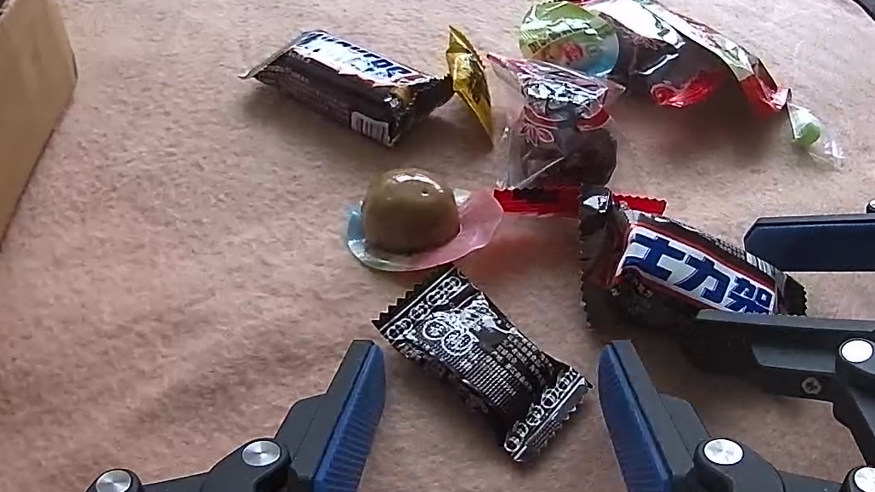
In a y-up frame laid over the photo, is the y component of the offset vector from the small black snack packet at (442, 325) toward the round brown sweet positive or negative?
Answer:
positive
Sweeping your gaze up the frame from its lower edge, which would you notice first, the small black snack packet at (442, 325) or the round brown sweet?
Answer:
the small black snack packet
